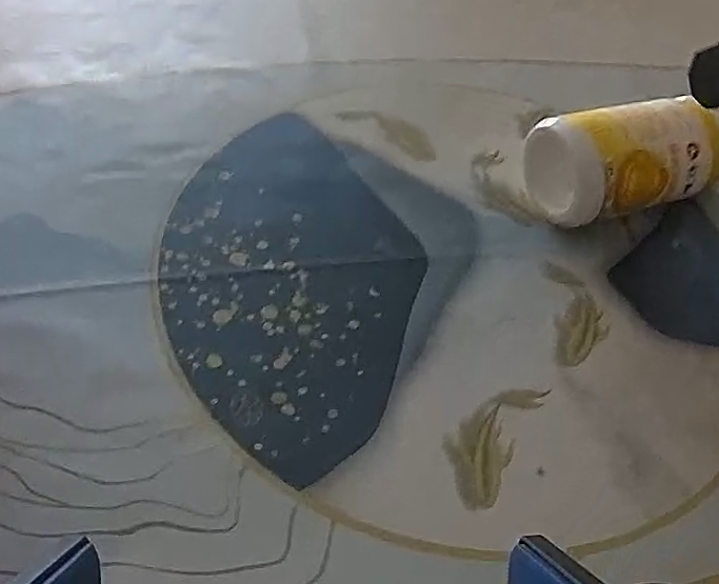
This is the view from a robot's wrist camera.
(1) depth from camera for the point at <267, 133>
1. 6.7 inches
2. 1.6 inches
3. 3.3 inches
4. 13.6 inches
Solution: 4
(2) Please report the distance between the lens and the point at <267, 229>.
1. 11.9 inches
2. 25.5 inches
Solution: 1
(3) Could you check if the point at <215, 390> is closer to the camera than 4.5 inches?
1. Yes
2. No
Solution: 2
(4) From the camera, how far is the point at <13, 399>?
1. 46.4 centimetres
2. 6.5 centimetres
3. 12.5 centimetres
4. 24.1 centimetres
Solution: 4
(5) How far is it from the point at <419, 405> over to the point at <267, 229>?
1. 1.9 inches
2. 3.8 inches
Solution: 2
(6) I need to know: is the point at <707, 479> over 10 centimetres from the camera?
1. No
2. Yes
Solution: 2
